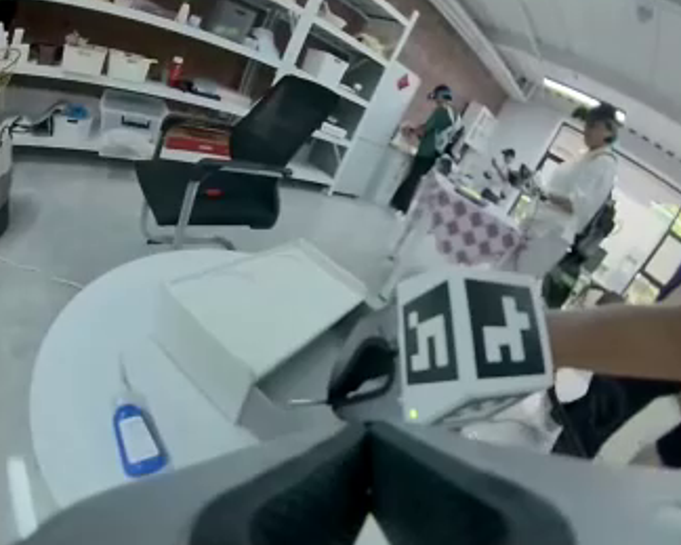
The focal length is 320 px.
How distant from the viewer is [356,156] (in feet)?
10.929

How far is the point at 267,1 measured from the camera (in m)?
2.039

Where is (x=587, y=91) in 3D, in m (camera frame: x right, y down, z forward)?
(3.567, -2.634, 3.507)

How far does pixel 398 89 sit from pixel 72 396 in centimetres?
356.1

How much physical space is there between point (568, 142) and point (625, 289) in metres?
2.659

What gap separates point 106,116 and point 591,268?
4.255 m

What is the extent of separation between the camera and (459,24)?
3.308 metres

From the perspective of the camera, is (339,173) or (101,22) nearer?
(101,22)

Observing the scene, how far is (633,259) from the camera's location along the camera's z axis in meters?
3.928

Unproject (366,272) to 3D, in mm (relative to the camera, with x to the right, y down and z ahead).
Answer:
(193, 0, 2318)

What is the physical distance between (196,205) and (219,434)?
3.396ft

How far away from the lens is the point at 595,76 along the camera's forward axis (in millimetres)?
2845

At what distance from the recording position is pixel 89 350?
11.95 inches

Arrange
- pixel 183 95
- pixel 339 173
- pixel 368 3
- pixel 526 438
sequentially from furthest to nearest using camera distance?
pixel 339 173 → pixel 368 3 → pixel 183 95 → pixel 526 438

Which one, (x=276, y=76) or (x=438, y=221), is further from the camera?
(x=276, y=76)

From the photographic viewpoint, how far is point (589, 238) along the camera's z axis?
152.7 centimetres

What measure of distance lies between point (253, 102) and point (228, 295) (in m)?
2.736

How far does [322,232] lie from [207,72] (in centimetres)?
174.2

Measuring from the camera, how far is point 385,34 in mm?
3047

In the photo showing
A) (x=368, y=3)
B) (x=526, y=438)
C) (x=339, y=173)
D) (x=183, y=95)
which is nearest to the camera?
(x=526, y=438)

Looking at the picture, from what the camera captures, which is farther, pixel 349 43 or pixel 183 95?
pixel 349 43

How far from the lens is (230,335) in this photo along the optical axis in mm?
317

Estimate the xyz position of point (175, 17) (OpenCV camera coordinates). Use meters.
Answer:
(-1.099, -1.660, 1.629)
